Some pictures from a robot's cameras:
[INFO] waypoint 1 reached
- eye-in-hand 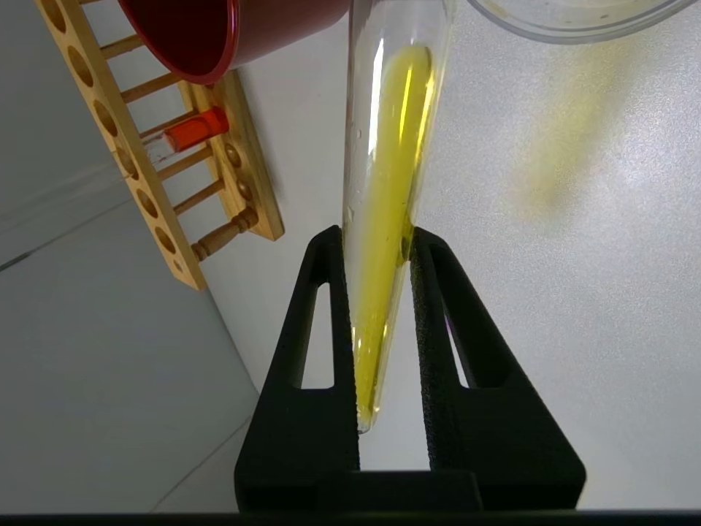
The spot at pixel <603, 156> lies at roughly 7.1 inches from the camera.
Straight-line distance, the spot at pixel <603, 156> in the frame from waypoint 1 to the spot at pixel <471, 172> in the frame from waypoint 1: 2.4 inches.
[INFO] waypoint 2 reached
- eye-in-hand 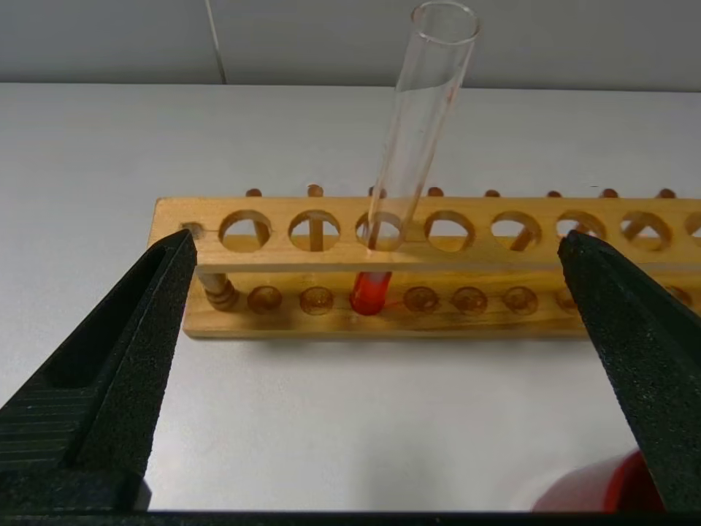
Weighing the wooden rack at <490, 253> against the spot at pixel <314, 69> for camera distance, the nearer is the wooden rack at <490, 253>.
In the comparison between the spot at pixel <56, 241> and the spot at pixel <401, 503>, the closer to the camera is the spot at pixel <401, 503>.
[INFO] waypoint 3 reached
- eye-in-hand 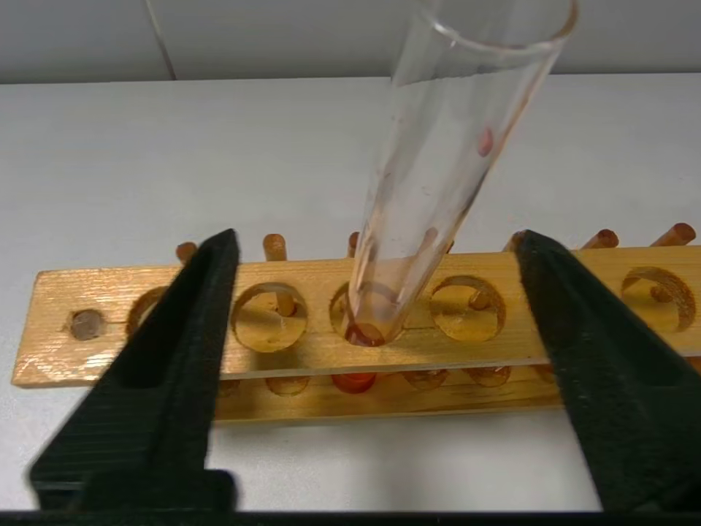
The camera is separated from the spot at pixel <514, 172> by 11.0 inches.
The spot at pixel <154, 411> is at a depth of 2.8 inches.
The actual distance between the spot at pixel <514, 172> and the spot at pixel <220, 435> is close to 8.4 inches.
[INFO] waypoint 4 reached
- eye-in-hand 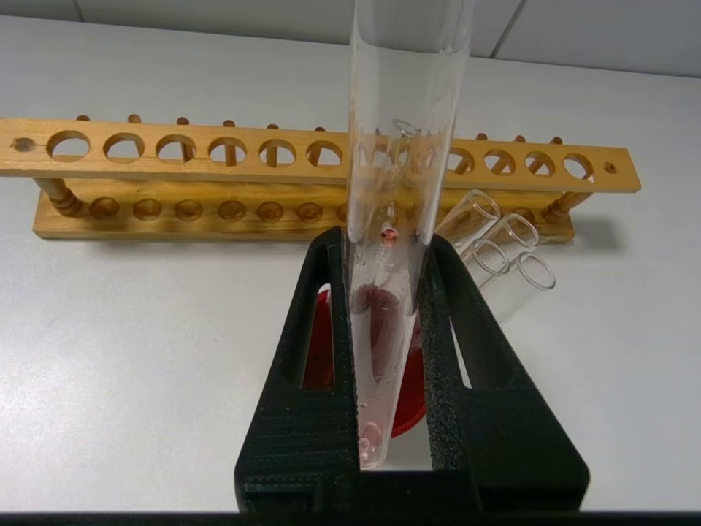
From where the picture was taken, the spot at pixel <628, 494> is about 12.9 inches away.
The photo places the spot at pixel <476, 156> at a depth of 12.4 inches.
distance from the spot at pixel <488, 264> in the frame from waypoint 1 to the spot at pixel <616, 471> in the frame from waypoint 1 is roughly 5.7 inches
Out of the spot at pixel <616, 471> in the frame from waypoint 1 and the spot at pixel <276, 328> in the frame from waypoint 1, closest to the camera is the spot at pixel <616, 471> in the frame from waypoint 1.
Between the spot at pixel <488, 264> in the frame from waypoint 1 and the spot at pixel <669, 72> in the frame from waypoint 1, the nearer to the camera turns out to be the spot at pixel <669, 72> in the frame from waypoint 1.
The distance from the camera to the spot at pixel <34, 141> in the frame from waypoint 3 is 11.2 inches.
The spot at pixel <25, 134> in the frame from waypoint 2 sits 13.8 inches from the camera.
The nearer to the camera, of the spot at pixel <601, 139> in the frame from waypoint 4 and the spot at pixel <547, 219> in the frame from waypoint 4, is the spot at pixel <547, 219> in the frame from waypoint 4.
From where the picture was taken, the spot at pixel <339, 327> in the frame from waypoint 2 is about 10.4 inches away.
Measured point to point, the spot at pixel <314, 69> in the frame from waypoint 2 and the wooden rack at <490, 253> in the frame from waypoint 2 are 10.0 inches apart.
